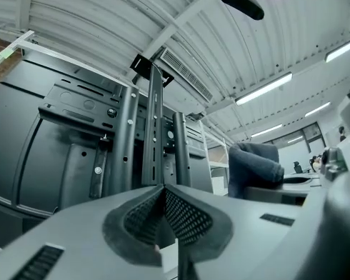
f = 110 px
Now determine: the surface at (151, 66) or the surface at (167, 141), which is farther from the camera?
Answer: The surface at (151, 66), it's more distant.
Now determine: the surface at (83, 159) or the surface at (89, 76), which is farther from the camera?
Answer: The surface at (89, 76), it's more distant.
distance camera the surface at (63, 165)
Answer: The camera is 191 millimeters from the surface at (63, 165).
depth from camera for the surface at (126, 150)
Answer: Looks like 217 millimeters.
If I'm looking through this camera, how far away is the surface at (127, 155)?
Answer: 214 millimeters or so.
